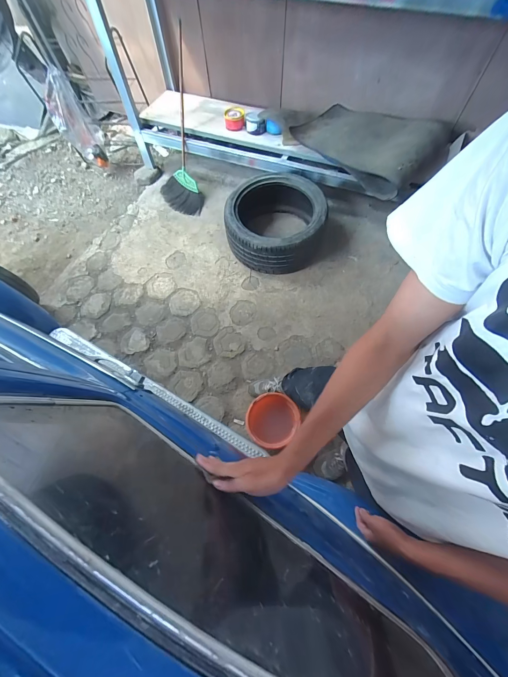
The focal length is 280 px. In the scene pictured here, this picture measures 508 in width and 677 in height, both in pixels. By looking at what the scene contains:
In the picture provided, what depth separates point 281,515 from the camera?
1.583 feet

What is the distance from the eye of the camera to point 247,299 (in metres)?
1.70

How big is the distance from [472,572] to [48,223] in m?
2.78

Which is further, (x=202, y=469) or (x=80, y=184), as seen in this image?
(x=80, y=184)

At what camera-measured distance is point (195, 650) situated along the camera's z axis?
19.6cm

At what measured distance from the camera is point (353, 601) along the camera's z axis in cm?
38.4

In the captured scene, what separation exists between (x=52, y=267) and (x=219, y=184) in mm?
1340

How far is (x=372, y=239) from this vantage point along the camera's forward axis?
1751 mm

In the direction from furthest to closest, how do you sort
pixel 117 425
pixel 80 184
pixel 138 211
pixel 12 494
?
pixel 80 184 → pixel 138 211 → pixel 117 425 → pixel 12 494

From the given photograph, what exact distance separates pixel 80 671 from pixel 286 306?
1583 millimetres

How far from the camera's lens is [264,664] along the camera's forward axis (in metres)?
0.22

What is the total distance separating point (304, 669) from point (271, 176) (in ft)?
6.47

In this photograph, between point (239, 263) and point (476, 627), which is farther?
point (239, 263)

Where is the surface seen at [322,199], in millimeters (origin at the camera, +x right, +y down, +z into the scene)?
(388, -794, 1587)

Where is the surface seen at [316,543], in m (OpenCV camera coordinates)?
(0.105, 0.342, 0.463)

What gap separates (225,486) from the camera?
0.44 m

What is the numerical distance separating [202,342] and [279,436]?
26.48 inches

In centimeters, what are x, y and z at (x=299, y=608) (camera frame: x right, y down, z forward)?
(4.9, 29.3, 30.1)

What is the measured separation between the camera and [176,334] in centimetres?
162.8

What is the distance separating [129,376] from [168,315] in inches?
40.01

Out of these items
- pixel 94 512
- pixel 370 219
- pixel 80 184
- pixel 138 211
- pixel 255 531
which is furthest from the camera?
pixel 80 184

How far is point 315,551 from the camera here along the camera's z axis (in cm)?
43.9

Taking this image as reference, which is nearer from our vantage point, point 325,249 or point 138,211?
point 325,249
